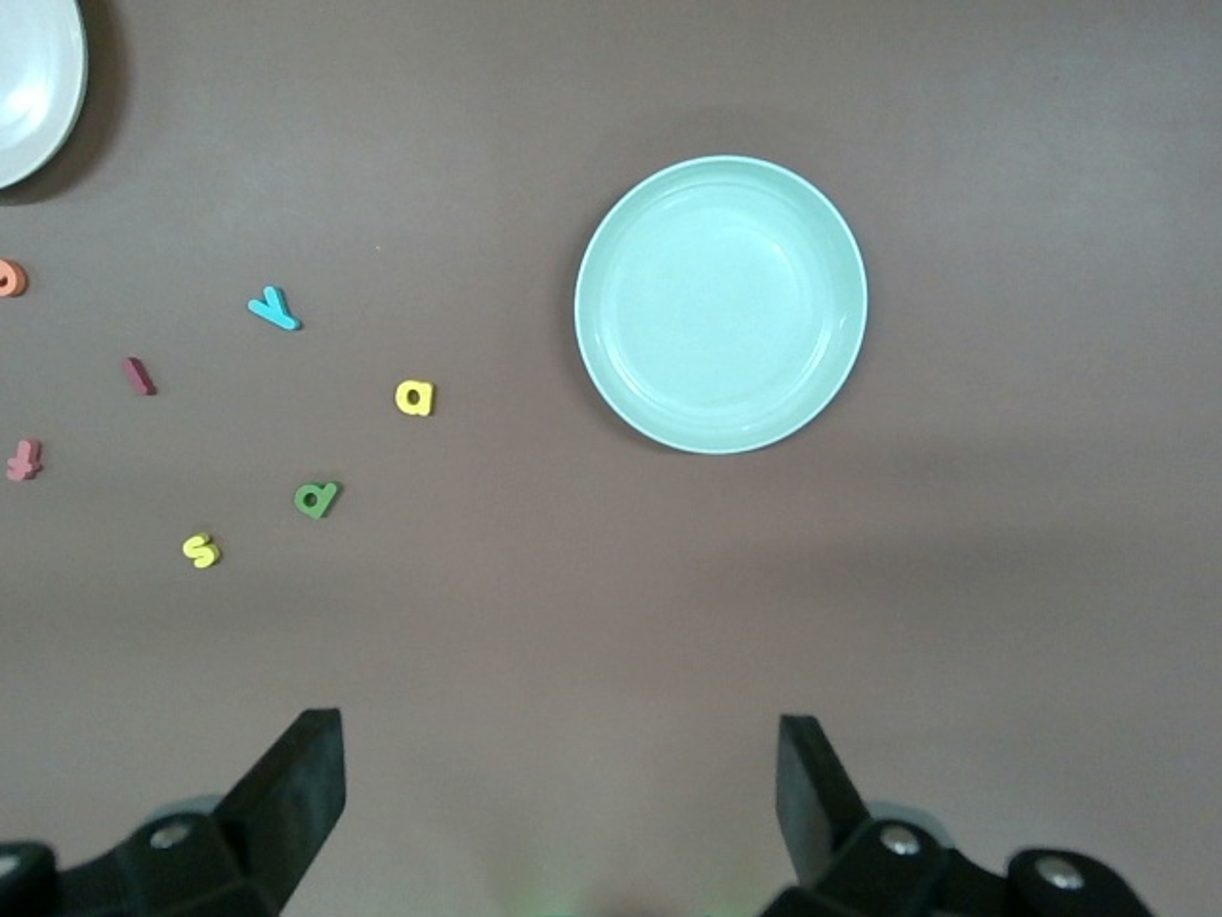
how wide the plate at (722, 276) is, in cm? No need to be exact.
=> Approx. 20 cm.
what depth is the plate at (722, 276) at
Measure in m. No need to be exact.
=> Approx. 0.52 m.
